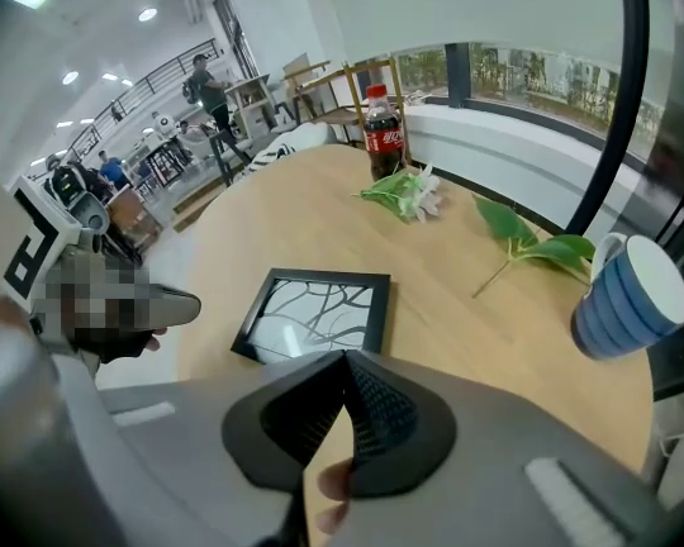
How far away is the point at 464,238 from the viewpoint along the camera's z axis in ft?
0.644

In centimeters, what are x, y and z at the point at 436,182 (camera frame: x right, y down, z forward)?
(12.3, -11.7, 21.8)

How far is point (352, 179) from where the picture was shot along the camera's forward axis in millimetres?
343

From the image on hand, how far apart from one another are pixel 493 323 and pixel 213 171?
2657 millimetres

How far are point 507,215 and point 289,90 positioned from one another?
2559 millimetres

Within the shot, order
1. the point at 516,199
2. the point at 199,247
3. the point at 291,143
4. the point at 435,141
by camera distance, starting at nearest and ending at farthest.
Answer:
the point at 199,247 → the point at 516,199 → the point at 435,141 → the point at 291,143

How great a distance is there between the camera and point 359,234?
0.248 meters

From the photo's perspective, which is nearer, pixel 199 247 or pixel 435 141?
pixel 199 247

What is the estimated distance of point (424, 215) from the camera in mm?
233

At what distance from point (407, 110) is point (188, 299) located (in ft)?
4.098

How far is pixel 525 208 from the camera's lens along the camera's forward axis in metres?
0.583

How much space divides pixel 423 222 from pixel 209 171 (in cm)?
266.6

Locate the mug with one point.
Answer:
[626, 295]

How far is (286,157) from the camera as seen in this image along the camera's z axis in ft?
1.831

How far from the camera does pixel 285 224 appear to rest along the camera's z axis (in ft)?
1.024

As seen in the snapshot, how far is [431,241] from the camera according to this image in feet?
0.684

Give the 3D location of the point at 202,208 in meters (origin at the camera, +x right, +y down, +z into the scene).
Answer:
(-1.371, -0.610, 1.583)

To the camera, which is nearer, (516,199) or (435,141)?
(516,199)
